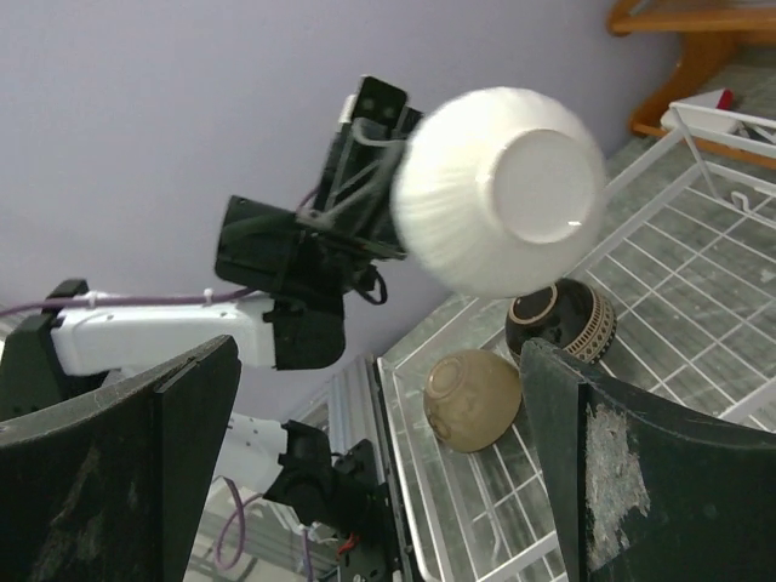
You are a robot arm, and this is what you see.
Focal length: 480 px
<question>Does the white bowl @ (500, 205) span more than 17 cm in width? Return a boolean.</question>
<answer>False</answer>
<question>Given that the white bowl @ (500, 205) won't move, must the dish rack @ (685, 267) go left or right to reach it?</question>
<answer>left</answer>
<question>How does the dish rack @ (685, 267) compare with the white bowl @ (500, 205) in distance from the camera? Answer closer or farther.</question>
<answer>farther</answer>
